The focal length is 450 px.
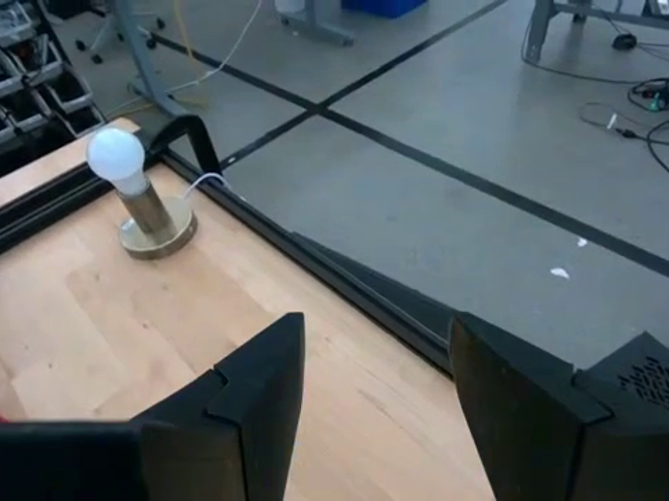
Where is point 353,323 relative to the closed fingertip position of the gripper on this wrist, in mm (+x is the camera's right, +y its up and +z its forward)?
(9, -56, 355)

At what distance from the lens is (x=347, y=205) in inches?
72.56

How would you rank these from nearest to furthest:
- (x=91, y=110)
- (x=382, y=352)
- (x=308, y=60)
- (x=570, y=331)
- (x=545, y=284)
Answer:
(x=382, y=352)
(x=570, y=331)
(x=545, y=284)
(x=91, y=110)
(x=308, y=60)

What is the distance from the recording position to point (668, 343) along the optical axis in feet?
4.24

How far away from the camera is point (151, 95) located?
100.81 inches

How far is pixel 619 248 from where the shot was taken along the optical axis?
154.2cm

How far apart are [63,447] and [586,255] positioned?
1.74 m

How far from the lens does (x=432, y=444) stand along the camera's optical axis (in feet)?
1.23

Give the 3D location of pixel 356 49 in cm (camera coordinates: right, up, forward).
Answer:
(13.5, 126.1, 281.3)

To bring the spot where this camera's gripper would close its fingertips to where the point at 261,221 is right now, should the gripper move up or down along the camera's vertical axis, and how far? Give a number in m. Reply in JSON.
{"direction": "up", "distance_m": 0.054}

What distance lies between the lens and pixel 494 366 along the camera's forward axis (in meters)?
0.08

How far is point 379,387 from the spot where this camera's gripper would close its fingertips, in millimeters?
325

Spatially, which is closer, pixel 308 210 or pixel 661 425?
pixel 661 425

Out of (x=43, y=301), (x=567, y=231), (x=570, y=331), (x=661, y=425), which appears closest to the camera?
(x=661, y=425)

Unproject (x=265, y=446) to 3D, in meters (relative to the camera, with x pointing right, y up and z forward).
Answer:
(-0.011, -0.031, 0.071)

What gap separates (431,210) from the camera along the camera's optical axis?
1.76 meters

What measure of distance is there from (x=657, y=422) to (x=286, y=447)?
0.06 metres

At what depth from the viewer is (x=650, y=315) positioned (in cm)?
136.1

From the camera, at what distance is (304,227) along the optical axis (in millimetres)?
1783

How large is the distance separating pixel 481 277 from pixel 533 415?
5.012 feet

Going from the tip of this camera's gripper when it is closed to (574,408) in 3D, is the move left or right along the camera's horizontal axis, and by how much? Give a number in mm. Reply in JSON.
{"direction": "right", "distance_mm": 22}

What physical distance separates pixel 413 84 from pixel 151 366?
2319mm

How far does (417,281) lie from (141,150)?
3.860ft

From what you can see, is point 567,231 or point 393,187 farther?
point 393,187

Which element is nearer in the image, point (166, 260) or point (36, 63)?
point (166, 260)

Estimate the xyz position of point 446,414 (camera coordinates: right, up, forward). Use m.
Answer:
(0.098, -0.142, 0.390)

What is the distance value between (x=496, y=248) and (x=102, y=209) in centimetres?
132.8
